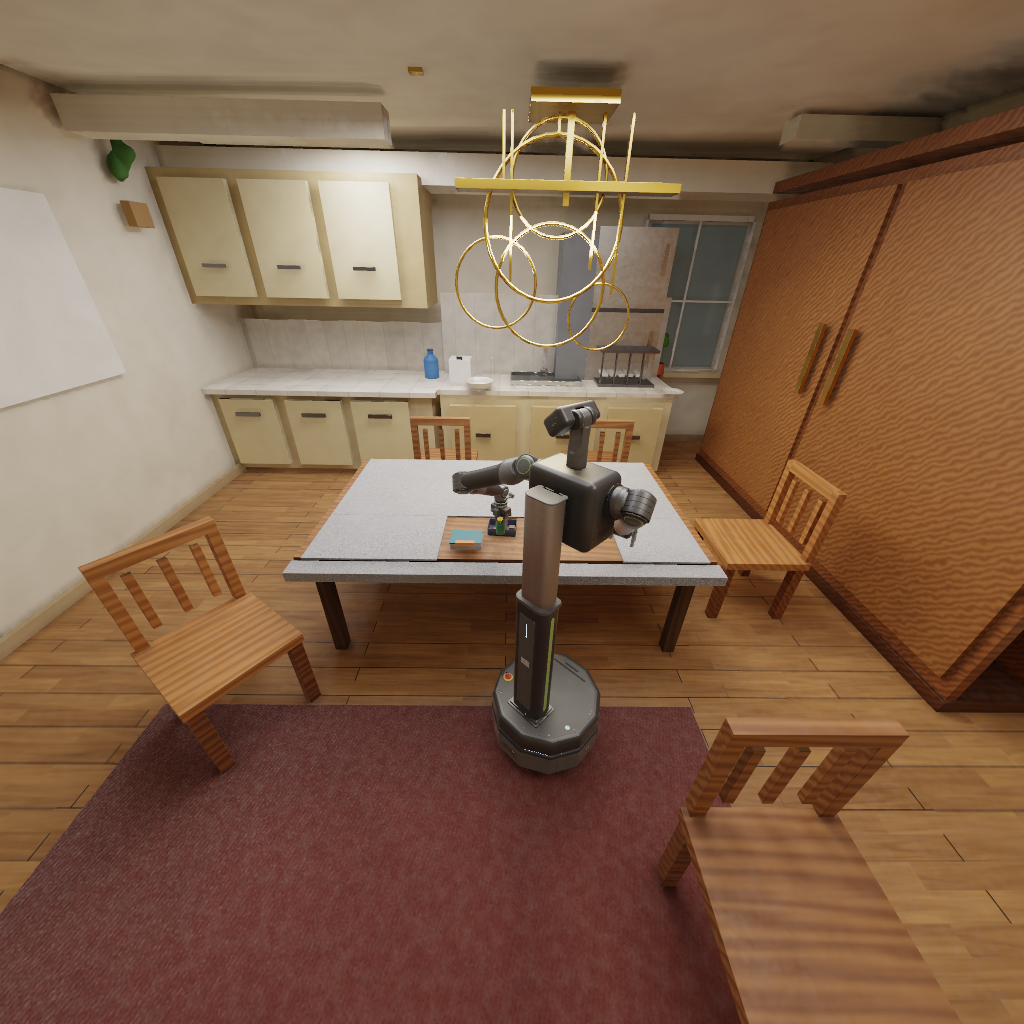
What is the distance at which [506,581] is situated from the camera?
201.8cm

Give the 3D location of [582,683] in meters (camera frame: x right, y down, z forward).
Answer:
(0.348, 0.846, 2.001)

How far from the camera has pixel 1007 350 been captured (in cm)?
189.1

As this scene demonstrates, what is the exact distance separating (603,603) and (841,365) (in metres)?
2.308

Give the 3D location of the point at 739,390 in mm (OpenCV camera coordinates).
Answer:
(2285, -1220, 4072)

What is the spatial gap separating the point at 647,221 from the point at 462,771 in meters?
5.134

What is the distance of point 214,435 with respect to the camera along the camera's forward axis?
4.147m

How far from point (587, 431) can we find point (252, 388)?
3995 mm

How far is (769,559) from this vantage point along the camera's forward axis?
2.534 m

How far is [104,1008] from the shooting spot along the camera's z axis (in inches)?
50.08

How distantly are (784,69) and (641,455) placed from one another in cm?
286.0

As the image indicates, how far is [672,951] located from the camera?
4.598 feet

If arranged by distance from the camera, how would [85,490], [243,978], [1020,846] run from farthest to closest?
[85,490]
[1020,846]
[243,978]

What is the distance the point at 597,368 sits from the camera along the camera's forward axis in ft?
14.754

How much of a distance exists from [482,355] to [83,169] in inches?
128.63

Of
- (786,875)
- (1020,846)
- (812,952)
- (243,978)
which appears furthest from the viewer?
(1020,846)

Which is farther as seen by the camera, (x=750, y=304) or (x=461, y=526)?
(x=750, y=304)

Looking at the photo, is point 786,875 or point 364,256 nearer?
point 786,875

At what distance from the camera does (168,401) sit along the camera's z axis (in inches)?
140.88

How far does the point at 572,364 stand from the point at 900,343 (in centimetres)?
271.1

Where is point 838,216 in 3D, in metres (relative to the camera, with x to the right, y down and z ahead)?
(2.314, -2.094, 2.873)

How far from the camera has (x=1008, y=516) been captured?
1879 millimetres

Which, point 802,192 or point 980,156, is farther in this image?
point 802,192
